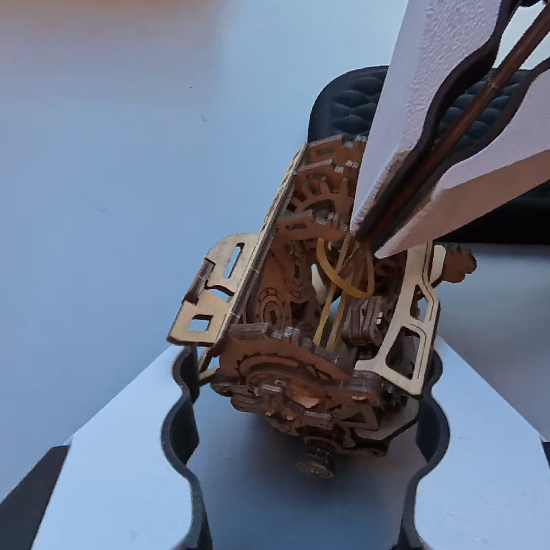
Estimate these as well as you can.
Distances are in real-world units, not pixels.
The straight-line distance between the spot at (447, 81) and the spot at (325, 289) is six centimetres.
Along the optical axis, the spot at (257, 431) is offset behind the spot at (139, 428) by seven centimetres.
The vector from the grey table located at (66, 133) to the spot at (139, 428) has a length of twenty-four centimetres.
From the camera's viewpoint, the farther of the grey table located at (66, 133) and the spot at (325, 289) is the grey table located at (66, 133).
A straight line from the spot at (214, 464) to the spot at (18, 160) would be twenty-one centimetres long.
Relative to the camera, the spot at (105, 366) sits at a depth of nineteen centimetres.
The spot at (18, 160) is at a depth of twenty-eight centimetres.
